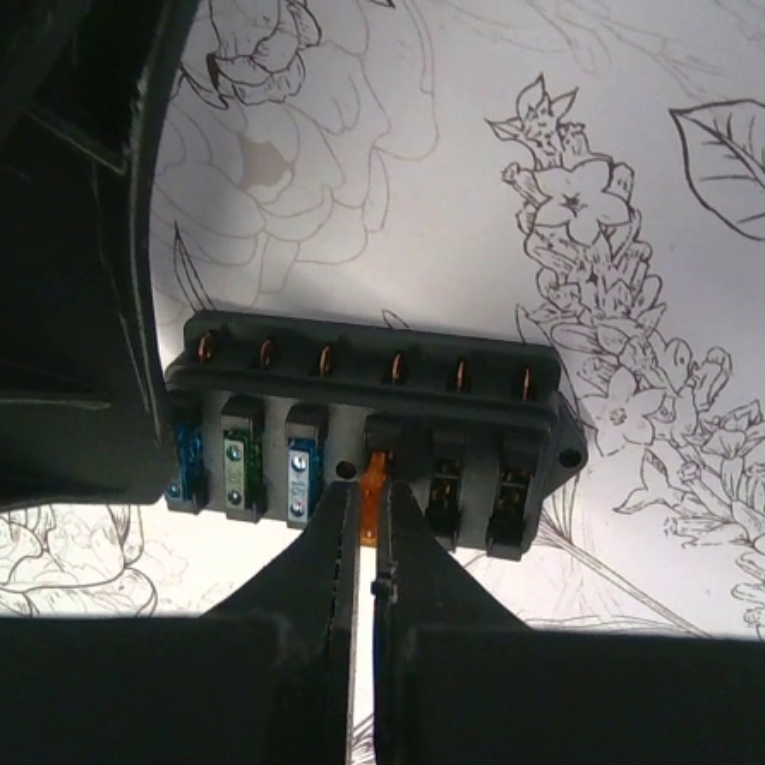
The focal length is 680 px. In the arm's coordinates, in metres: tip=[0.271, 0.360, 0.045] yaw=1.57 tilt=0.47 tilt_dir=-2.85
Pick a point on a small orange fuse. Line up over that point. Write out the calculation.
Small orange fuse: pixel (373, 481)
Going straight down, the gripper lands at: (357, 475)
Offset right in the image ≈ 0.005 m
Offset up in the image ≈ 0.005 m
Image right, in the arm's axes = (cos(yaw), sin(yaw)) = (cos(1.57), sin(1.57)) = (0.001, 1.000)
Image up, in the arm's axes = (-sin(yaw), cos(yaw)) = (-1.000, 0.001)
Move = offset right · image right + offset up · image up = 0.005 · (0.001, 1.000) + 0.005 · (-1.000, 0.001) = (-0.005, 0.005) m
Goal = tip + move = (0.271, 0.360) + (-0.005, 0.005) = (0.266, 0.365) m
Length of the move = √((-0.005)² + 0.005²) = 0.007 m
Lined up before the move (within 0.02 m)? 0.007 < 0.02, so yes
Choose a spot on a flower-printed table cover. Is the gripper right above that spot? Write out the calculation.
Flower-printed table cover: pixel (662, 189)
Going straight down, the gripper lands at: (357, 475)
Offset right in the image ≈ 0.064 m
Offset up in the image ≈ 0.062 m
Image right, in the arm's axes = (cos(yaw), sin(yaw)) = (cos(1.57), sin(1.57)) = (0.001, 1.000)
Image up, in the arm's axes = (-sin(yaw), cos(yaw)) = (-1.000, 0.001)
Move = offset right · image right + offset up · image up = 0.064 · (0.001, 1.000) + 0.062 · (-1.000, 0.001) = (-0.062, 0.064) m
Goal = tip + move = (0.271, 0.360) + (-0.062, 0.064) = (0.209, 0.424) m
Length of the move = √((-0.062)² + 0.064²) = 0.089 m
Lined up (within 0.02 m)? 0.089 ≥ 0.02, so no
